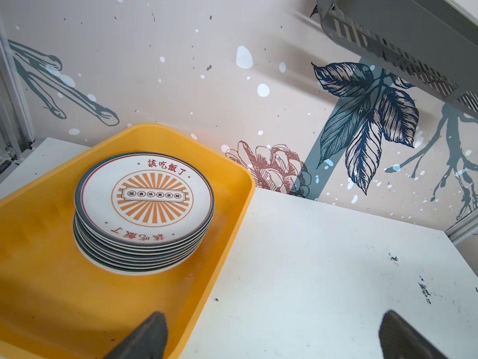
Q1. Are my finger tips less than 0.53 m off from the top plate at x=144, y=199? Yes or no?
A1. yes

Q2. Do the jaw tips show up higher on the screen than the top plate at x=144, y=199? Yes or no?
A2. no

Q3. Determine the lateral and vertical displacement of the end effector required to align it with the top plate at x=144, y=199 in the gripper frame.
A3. left by 0.191 m; down by 0.071 m

